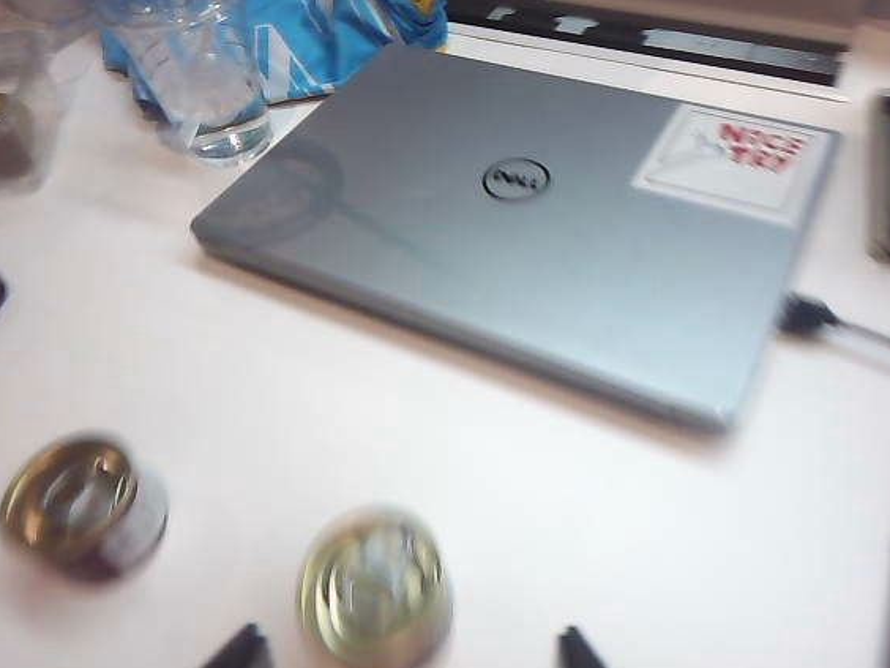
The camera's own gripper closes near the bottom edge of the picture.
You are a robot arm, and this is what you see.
<question>Would the gold lid at (373, 596) remain out ahead of the end effector after it moves 8 in forward? Yes or no?</question>
<answer>No</answer>
<question>What direction, left or right, puts the gripper in line with the gold lid at (373, 596)?</question>
<answer>left</answer>
